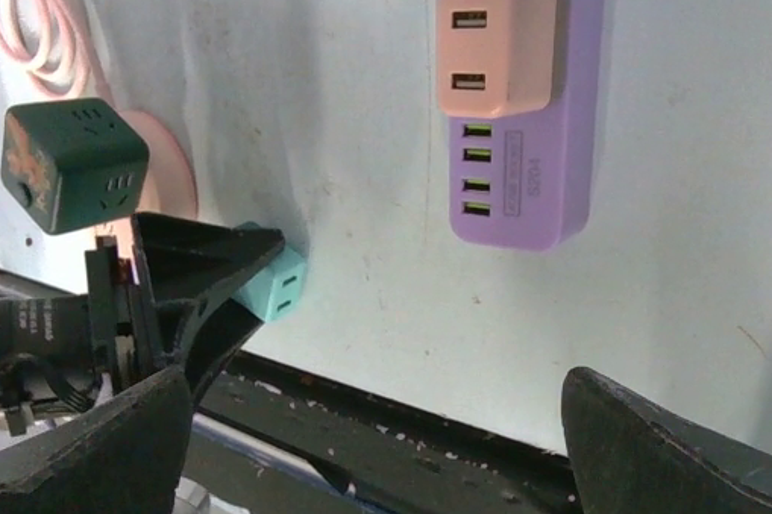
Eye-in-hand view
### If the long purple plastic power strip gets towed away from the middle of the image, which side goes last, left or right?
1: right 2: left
2: left

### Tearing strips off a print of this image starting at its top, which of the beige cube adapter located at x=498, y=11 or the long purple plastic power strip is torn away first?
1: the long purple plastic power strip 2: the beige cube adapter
2: the beige cube adapter

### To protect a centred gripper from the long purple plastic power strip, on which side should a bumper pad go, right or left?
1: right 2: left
1: right

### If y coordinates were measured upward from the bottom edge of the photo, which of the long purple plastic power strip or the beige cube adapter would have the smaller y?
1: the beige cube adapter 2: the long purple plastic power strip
2: the long purple plastic power strip

